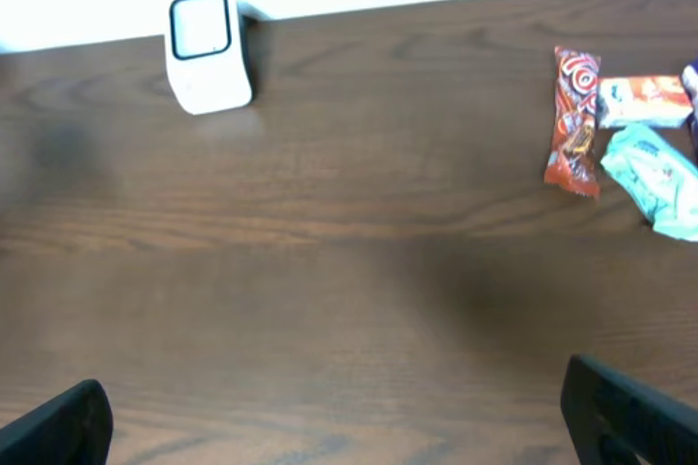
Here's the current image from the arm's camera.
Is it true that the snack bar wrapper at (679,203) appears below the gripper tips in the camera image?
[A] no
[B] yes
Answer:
A
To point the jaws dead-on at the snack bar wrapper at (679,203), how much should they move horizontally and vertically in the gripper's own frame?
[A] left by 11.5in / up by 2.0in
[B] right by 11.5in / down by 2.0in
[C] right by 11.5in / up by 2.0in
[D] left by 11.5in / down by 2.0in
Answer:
B
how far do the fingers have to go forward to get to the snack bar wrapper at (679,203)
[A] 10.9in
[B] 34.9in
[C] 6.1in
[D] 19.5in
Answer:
A
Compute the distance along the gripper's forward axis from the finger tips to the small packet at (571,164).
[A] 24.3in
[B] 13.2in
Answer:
B
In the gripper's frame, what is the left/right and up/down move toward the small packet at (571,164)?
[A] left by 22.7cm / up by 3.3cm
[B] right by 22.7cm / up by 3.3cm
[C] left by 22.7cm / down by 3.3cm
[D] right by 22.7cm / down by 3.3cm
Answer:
D
